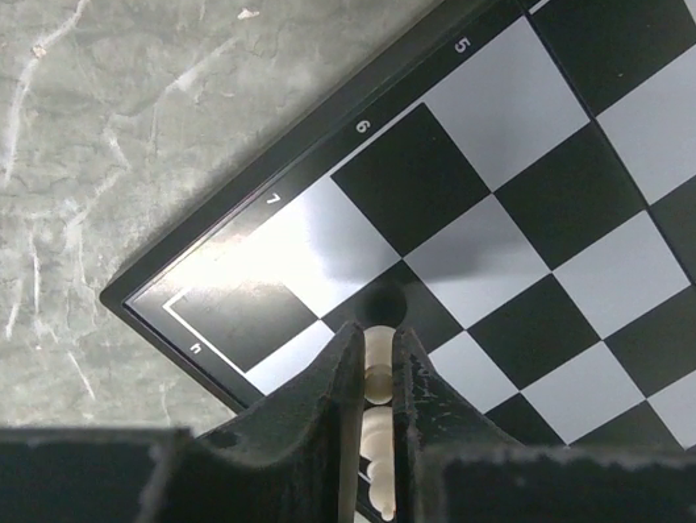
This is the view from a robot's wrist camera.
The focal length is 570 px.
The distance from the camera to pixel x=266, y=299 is 17.1 cm.
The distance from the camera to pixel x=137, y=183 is 17.4 cm.
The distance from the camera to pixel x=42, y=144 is 17.0 cm.
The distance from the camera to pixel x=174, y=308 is 17.4 cm.
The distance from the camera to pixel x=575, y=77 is 13.9 cm.
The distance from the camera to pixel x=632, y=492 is 3.0 cm.
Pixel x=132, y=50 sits 15.7 cm from the camera.
